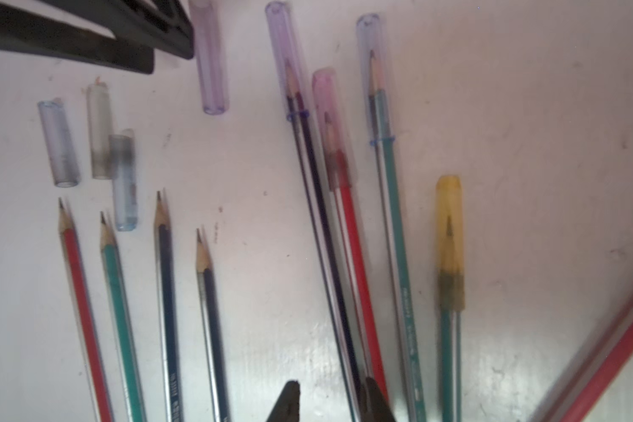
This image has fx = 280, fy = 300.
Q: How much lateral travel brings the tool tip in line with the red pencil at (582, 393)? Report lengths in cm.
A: right 8.9 cm
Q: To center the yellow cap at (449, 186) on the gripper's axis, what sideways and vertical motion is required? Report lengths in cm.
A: right 4.5 cm, then up 5.3 cm
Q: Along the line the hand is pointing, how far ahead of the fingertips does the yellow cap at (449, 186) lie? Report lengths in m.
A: about 0.045 m
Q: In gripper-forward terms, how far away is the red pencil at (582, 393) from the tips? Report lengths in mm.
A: about 5 mm
